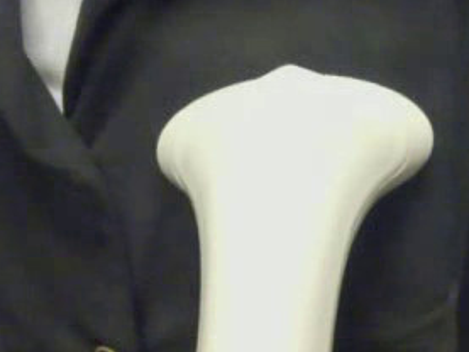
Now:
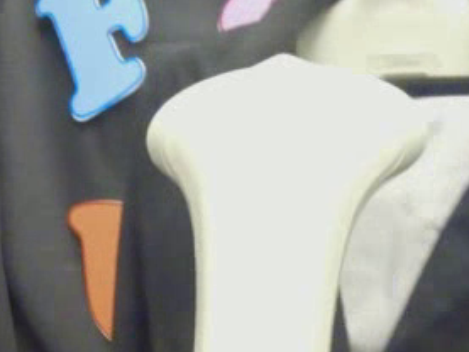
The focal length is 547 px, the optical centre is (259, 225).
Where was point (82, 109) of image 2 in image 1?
out of view
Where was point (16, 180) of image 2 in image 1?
out of view
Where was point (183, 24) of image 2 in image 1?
out of view
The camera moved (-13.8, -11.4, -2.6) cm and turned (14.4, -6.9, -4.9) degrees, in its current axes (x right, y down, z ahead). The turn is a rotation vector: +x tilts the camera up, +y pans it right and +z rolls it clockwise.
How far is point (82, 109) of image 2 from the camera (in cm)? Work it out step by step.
In image 1: out of view, so can't triangulate
Depth ≈ 86.7 cm
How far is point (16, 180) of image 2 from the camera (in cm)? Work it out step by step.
In image 1: out of view, so can't triangulate
Depth ≈ 89.6 cm
